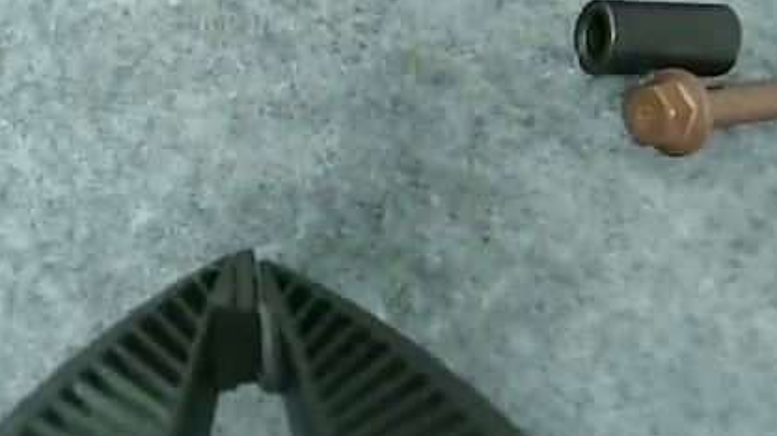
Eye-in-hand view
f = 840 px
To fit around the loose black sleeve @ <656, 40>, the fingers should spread 1.6 centimetres.
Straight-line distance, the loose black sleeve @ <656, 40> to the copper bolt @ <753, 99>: 2.8 centimetres.
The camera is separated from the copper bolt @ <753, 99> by 19.9 centimetres.
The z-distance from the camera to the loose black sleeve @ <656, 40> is 19.6 centimetres.
